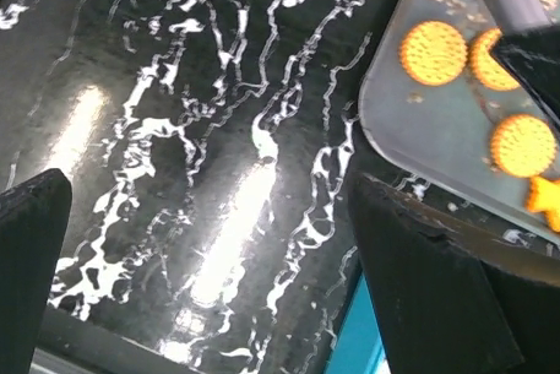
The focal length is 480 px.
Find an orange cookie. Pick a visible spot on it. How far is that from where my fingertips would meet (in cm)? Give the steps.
Where the fingertips would meet: pixel (211, 185), depth ≈ 14.9 cm
Orange cookie: pixel (434, 45), depth ≈ 35.2 cm
Ahead = object depth − fingertip depth = 35.2 − 14.9 = 20.3 cm
Right of the fingertips ≈ 16.2 cm
Down from the fingertips ≈ -7.7 cm
Distance = √(ahead² + right² + down²) = √(20.3² + 16.2² + (-7.7)²) = 27.1 cm
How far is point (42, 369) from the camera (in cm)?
34.1
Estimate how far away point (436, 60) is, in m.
0.352
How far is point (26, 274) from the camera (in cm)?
11.4
